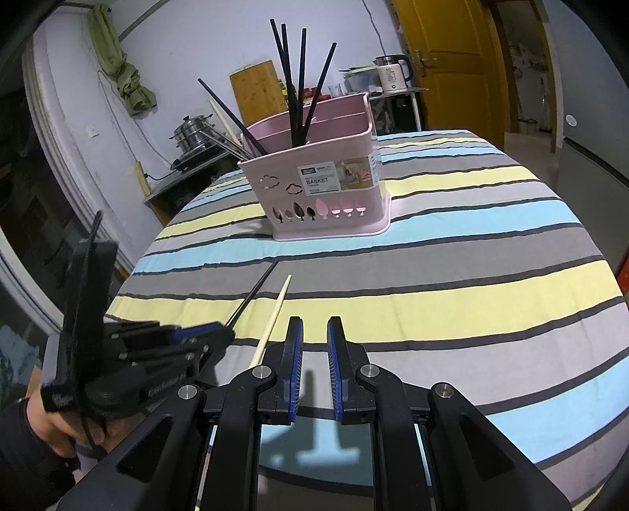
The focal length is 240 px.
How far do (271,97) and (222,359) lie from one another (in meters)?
1.633

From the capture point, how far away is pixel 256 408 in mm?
64

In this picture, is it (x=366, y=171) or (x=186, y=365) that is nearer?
(x=186, y=365)

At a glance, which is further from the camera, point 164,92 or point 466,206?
point 164,92

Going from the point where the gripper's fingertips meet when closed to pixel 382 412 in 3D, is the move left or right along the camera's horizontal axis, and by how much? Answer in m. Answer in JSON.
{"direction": "right", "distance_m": 0.019}

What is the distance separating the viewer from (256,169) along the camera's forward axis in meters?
0.236

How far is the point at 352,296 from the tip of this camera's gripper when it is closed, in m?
0.082

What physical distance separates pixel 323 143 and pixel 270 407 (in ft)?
0.664

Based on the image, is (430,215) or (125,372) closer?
(125,372)

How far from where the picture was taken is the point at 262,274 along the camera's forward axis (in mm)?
261

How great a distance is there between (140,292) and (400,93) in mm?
1425

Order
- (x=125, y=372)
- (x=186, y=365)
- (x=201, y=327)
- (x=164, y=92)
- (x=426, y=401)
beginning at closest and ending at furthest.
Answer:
(x=426, y=401)
(x=125, y=372)
(x=186, y=365)
(x=201, y=327)
(x=164, y=92)

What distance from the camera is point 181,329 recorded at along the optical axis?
0.621 ft

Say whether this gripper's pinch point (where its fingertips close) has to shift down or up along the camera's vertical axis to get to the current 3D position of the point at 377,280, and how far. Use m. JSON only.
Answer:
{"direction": "up", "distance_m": 0.022}

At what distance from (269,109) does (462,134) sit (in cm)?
133.9

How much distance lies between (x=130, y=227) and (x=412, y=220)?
141.8cm

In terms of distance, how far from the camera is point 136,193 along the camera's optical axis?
1132 millimetres

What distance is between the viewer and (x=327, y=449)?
12.0cm

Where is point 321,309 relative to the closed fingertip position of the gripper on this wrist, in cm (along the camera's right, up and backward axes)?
(0.6, -0.2, -7.6)

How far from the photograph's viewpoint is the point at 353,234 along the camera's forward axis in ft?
0.856

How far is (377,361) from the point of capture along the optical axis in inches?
6.15

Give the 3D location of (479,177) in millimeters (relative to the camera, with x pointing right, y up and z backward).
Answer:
(231, 120, -261)

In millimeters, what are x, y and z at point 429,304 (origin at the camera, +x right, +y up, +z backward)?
(92, -31, -172)

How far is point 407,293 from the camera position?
187 millimetres

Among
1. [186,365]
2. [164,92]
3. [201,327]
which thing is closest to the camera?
[186,365]

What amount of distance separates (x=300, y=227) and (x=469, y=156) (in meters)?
0.305

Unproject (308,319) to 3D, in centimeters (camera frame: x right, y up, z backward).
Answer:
(-0.3, -4.6, -20.1)
